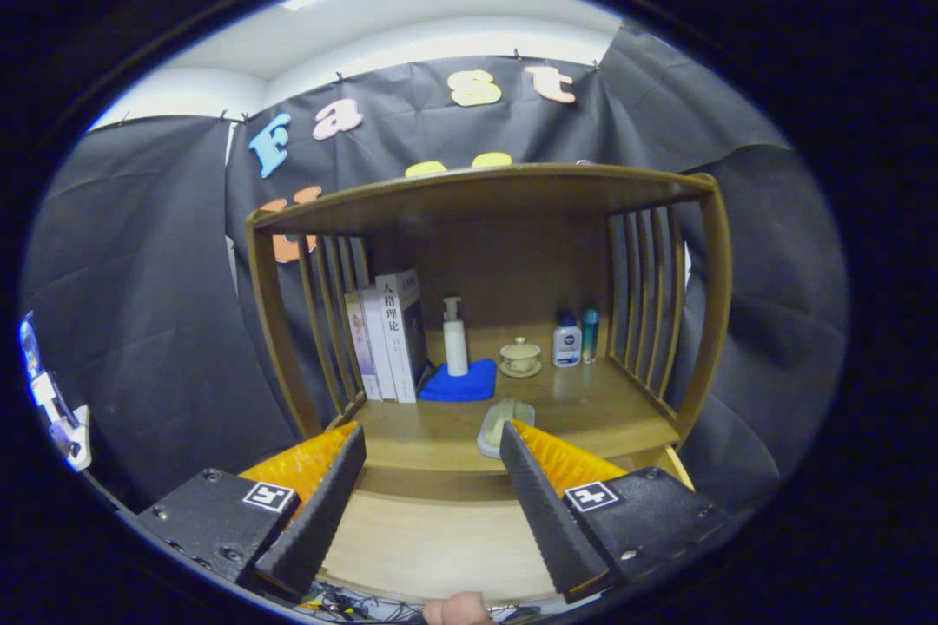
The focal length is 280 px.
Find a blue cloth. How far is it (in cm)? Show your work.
Pixel: (470, 387)
Endpoints: (428, 380), (494, 380)
Apparent size = 494 - 428 = 66 px
Real size ~ 12.8 cm
Depth = focal length * real size / apparent size = 280 * 12.8 / 66 = 54.3 cm
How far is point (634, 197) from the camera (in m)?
0.286
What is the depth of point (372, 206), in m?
0.308
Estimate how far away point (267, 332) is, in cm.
28.2
